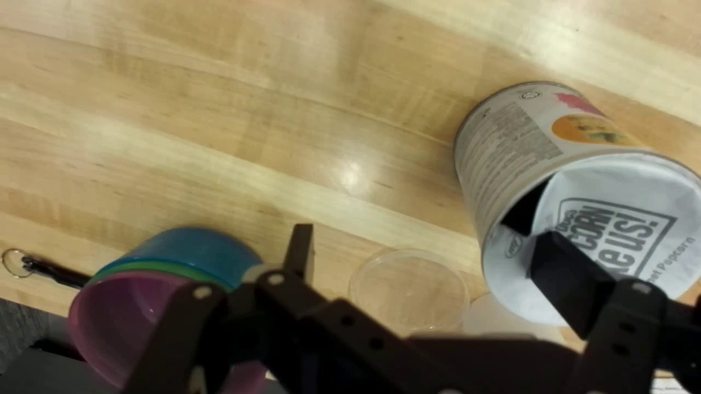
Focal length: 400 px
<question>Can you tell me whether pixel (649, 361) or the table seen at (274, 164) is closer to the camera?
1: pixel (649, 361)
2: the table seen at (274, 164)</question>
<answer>1</answer>
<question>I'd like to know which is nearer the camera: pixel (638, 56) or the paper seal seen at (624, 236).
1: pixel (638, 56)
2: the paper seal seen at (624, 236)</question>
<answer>2</answer>
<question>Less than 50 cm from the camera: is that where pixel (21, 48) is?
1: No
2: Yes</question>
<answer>2</answer>
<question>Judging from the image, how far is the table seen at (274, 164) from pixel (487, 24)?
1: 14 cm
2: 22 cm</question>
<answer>1</answer>
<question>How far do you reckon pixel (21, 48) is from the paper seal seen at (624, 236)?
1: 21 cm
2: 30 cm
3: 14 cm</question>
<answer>2</answer>
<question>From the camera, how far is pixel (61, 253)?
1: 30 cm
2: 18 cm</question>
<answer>1</answer>
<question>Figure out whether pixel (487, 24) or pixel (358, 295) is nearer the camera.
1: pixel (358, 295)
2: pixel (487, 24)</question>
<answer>2</answer>
